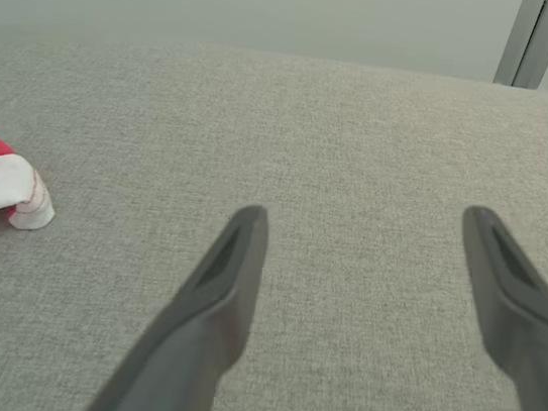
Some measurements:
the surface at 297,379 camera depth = 18.1cm.
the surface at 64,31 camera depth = 40.9cm.
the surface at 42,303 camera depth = 20.1cm.
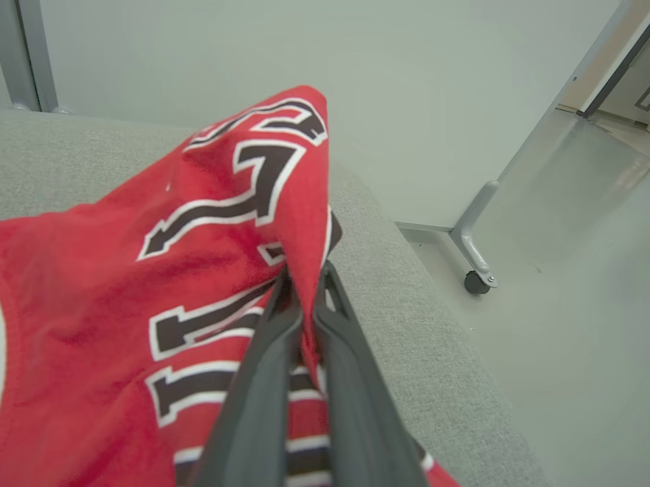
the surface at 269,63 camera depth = 59.4cm.
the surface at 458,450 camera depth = 18.0cm.
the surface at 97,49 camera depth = 49.6cm.
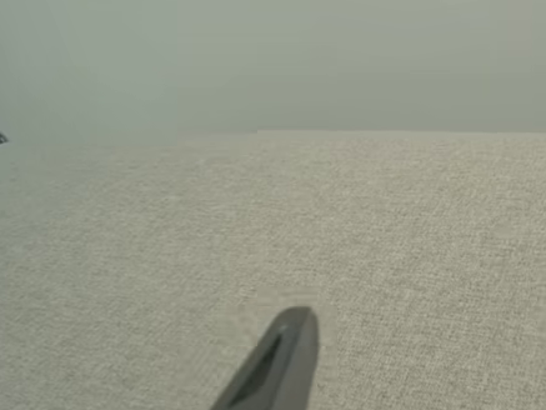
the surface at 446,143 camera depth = 39.9cm.
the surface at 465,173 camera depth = 34.3cm.
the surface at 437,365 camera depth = 21.7cm.
